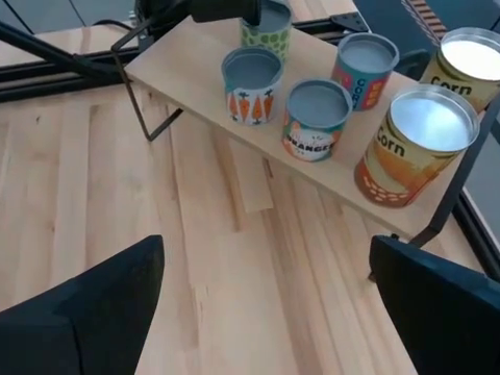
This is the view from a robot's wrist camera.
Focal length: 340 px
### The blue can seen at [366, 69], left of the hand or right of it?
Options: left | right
right

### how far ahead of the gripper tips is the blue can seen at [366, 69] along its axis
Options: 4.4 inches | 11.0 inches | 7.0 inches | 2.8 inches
11.0 inches

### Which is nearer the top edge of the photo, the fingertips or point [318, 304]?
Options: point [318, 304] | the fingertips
the fingertips

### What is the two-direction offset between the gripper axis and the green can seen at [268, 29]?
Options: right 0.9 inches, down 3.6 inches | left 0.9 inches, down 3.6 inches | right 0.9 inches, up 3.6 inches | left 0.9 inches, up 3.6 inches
right 0.9 inches, up 3.6 inches

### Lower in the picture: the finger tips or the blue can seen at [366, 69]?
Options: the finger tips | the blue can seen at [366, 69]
the finger tips

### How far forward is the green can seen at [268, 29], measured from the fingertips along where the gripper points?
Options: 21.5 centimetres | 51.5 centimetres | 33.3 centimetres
33.3 centimetres

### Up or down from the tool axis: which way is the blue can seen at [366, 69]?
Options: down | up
up

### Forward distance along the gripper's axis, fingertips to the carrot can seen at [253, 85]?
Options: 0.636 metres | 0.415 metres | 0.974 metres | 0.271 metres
0.271 metres

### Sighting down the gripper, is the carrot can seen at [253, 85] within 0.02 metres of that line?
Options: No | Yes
No

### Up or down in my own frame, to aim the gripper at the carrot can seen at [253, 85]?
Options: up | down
up

